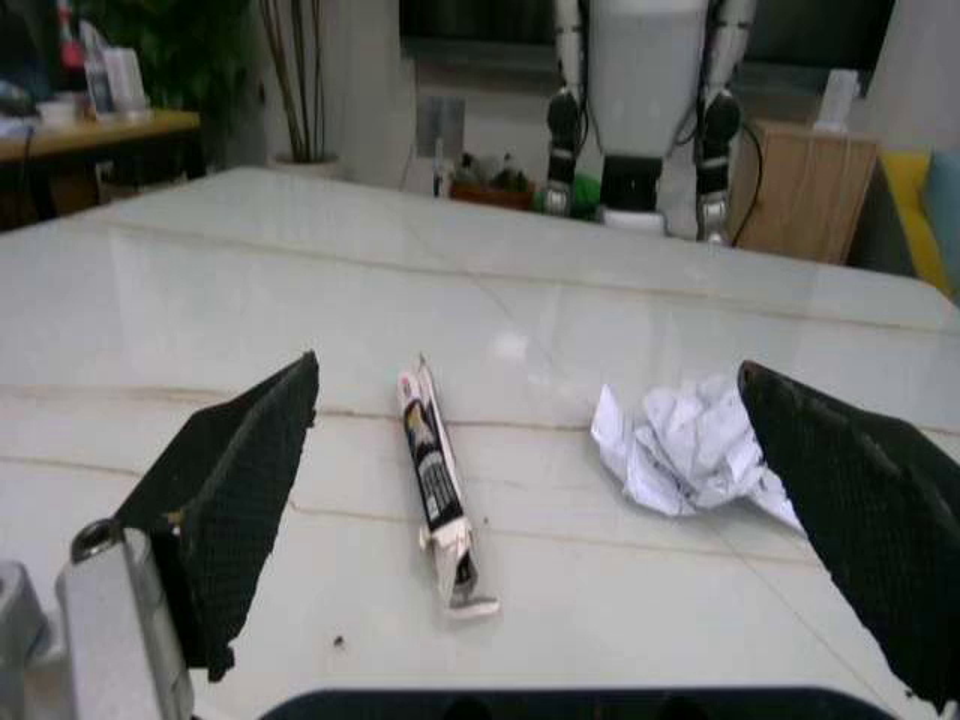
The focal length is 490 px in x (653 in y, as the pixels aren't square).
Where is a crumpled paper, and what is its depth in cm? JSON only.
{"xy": [693, 444], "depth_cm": 34.5}
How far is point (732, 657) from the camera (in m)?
0.267
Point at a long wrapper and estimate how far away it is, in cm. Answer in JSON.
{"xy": [438, 503], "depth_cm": 30.2}
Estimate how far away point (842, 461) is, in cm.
8.5
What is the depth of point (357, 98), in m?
2.526
